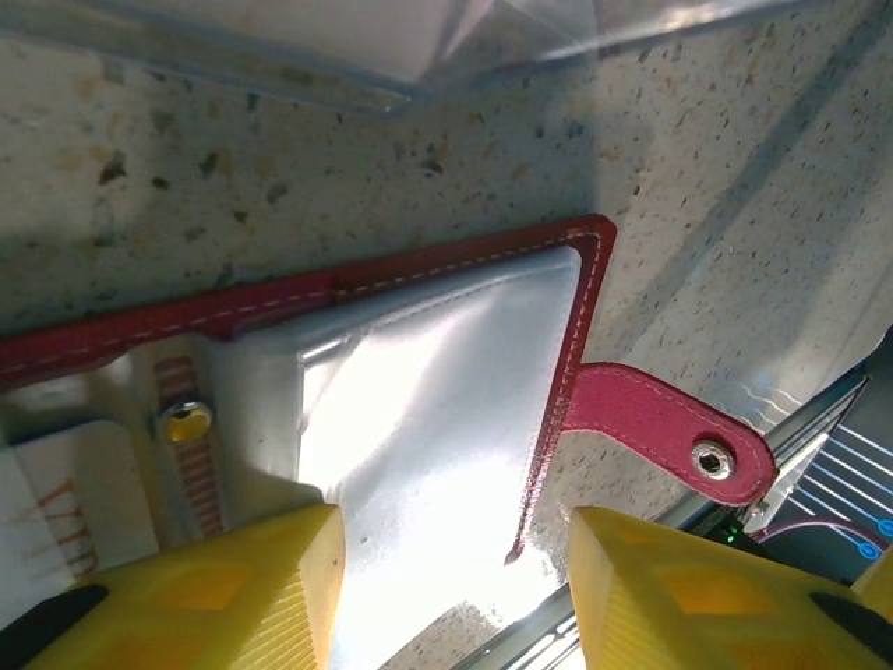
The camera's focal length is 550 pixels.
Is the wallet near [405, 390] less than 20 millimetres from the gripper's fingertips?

No

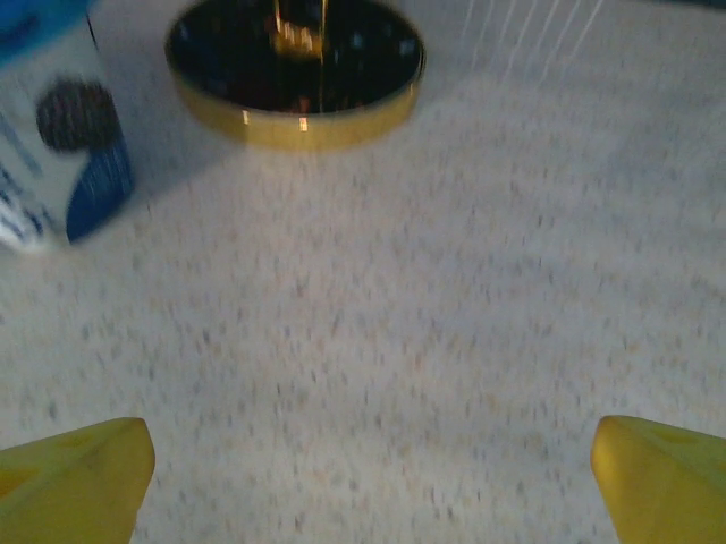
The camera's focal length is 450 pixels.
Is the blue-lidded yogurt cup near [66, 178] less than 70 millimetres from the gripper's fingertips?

No

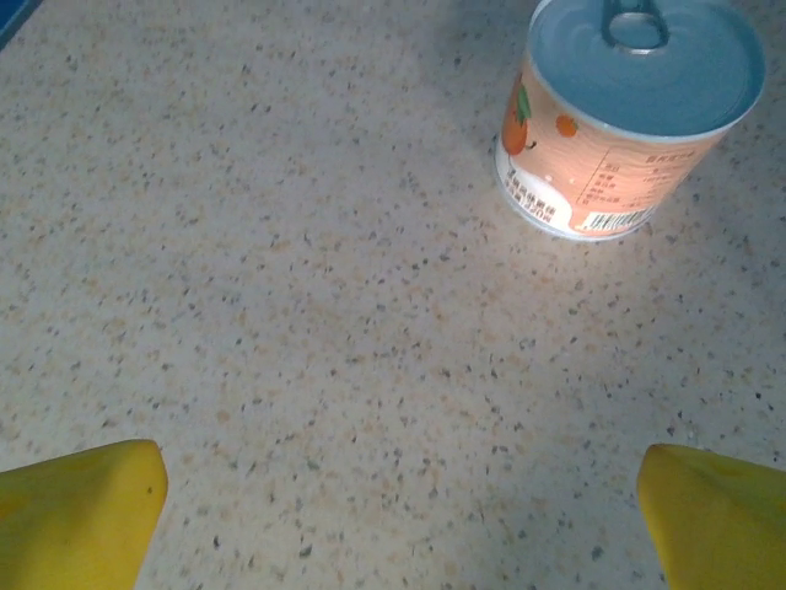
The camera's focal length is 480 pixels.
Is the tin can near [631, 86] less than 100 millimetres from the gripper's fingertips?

No

